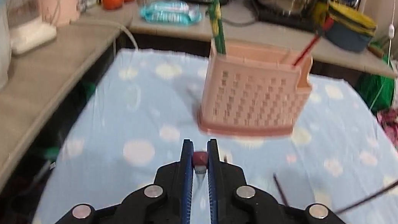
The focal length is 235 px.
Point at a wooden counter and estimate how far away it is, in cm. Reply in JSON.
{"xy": [20, 97], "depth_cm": 33.0}
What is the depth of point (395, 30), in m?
1.025
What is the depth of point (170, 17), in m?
0.737
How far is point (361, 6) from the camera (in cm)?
100.0
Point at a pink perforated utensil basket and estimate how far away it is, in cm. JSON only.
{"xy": [251, 95], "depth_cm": 35.5}
